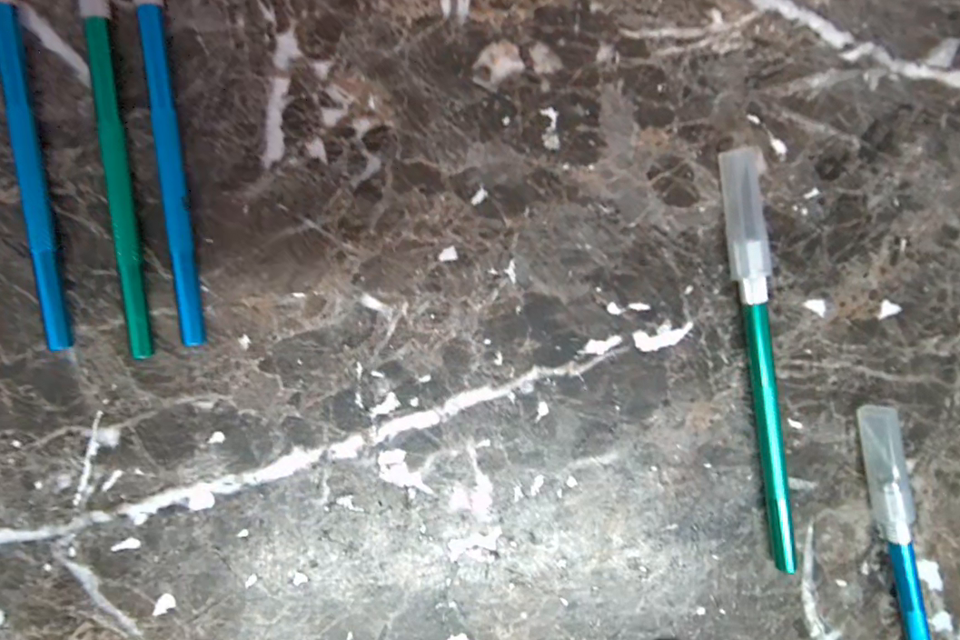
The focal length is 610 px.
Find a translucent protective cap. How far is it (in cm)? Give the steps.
Position in the image: (877, 421)
Opposite edges: (876, 405), (899, 543)
Size in pixels = √((899 − 876)² + (543 − 405)²) = 140 px
Physical size ≈ 5.0 cm
Depth = focal length × physical size ÷ size in pixels = 610 × 5.0 ÷ 140 = 21.8 cm
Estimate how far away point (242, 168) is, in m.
0.193
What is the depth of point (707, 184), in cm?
20.8
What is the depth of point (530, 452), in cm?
21.3
